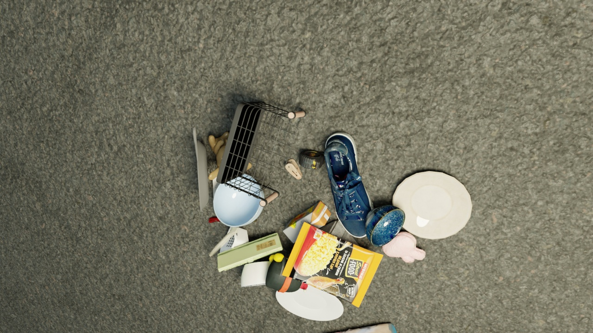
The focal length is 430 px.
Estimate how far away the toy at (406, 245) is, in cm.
112.5
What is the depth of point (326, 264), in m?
1.096
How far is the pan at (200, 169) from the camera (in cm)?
111.6
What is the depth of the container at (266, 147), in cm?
106.1
